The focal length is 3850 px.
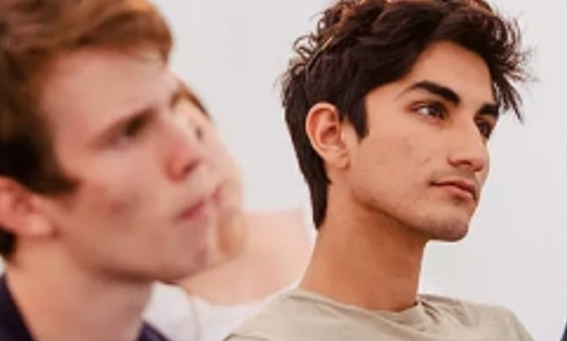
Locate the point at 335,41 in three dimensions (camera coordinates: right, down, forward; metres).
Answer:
(0.05, -0.13, 3.99)

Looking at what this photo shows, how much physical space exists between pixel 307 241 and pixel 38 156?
190 inches

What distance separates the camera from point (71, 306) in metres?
2.56

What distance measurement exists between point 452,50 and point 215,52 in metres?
3.96

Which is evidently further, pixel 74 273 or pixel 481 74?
pixel 481 74

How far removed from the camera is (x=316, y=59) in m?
4.03

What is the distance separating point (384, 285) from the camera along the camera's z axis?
3897 millimetres

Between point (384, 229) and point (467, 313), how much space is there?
0.96 ft

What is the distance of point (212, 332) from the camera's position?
6.82 m

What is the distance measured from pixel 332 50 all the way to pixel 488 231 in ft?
13.5

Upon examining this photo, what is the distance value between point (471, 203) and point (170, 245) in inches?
53.1

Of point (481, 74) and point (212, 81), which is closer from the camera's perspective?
point (481, 74)

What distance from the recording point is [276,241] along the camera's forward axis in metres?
7.30

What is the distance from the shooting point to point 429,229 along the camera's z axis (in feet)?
12.6

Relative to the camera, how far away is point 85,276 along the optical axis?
2.56 meters

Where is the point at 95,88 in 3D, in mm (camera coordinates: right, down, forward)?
(-124, -54, 2545)

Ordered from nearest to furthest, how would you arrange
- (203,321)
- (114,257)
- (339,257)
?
(114,257) < (339,257) < (203,321)

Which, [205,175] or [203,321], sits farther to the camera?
[203,321]

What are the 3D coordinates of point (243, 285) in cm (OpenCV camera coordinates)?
(-7, 21, 707)

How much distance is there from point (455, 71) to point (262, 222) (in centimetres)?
346

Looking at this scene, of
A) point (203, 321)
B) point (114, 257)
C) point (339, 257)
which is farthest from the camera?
point (203, 321)

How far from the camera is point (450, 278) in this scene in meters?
8.09

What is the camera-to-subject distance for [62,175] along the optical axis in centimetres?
253
